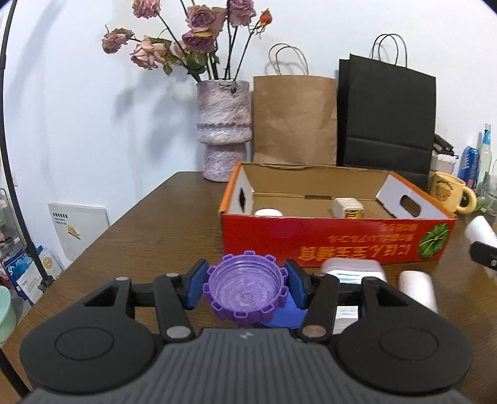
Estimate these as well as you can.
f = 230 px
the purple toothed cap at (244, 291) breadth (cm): 4.7
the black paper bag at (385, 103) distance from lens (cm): 42.8
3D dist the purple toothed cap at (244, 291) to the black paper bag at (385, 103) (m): 0.526
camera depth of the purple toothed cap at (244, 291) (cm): 13.3
